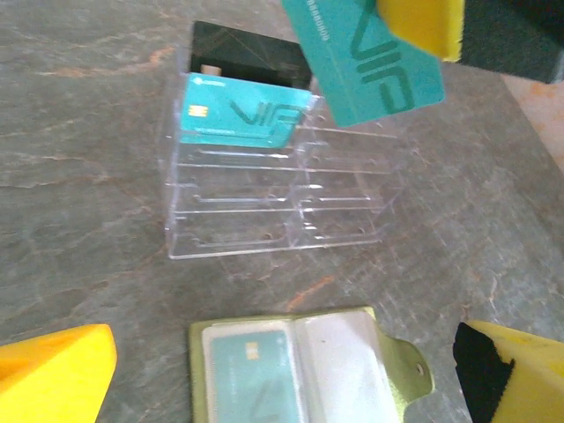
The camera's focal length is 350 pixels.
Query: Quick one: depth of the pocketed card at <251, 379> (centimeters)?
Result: 22.4 centimeters.
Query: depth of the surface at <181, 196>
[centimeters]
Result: 27.1 centimeters.
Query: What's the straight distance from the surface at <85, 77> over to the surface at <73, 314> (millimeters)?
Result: 193 millimeters.
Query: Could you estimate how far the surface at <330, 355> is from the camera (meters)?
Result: 0.255 meters.
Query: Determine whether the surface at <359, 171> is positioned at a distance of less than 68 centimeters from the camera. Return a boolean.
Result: True
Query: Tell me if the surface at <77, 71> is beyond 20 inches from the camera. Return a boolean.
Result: False
